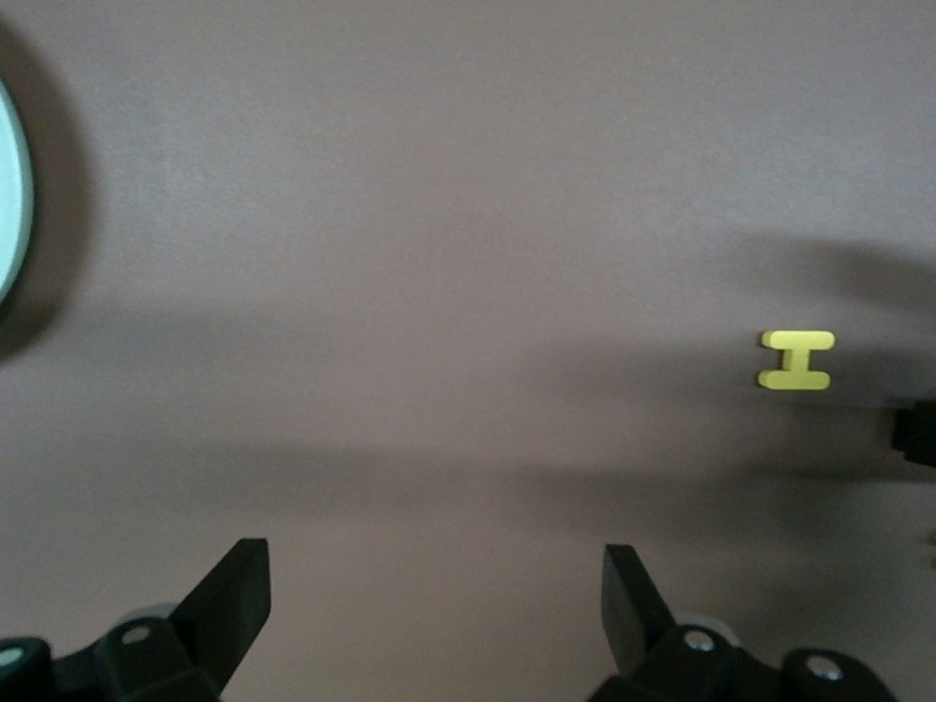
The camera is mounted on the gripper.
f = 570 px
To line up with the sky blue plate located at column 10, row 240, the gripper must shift left.
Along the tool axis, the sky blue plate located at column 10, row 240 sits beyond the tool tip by 98 millimetres.
